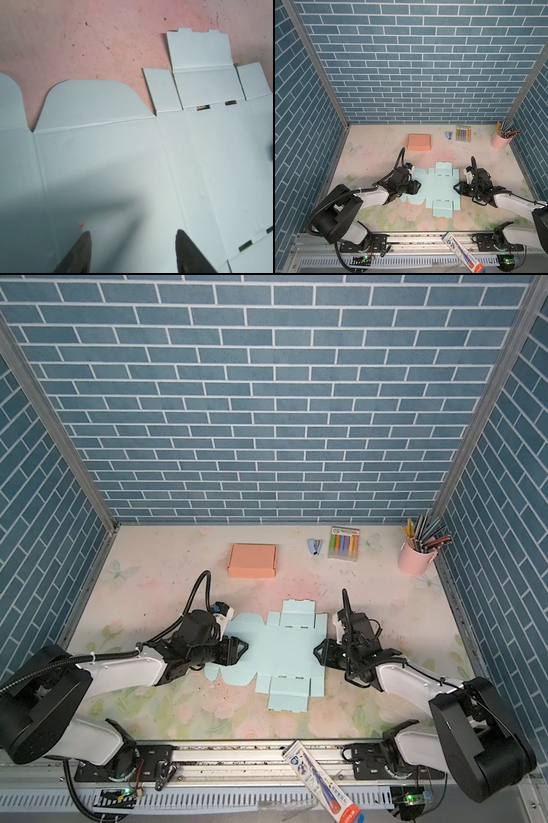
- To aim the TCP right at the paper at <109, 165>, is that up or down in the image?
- That's a move up.
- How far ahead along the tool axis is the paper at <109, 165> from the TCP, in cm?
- 4.3 centimetres forward.
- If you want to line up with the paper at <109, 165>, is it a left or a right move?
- The paper at <109, 165>? left.
